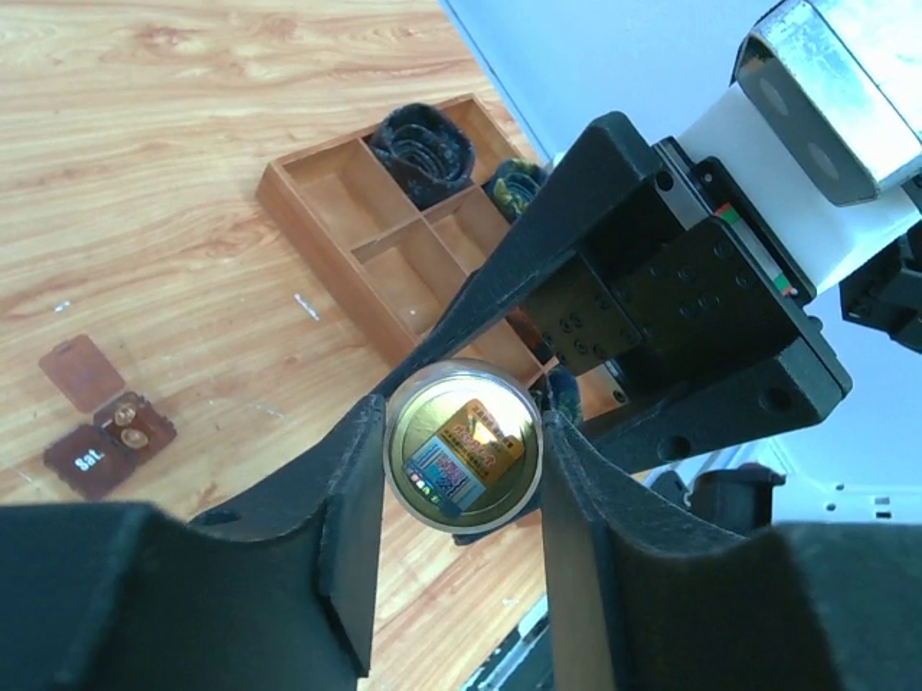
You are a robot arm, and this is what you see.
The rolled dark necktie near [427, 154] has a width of 8.9 cm.
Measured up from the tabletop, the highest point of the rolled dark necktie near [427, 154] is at 7.8 cm.
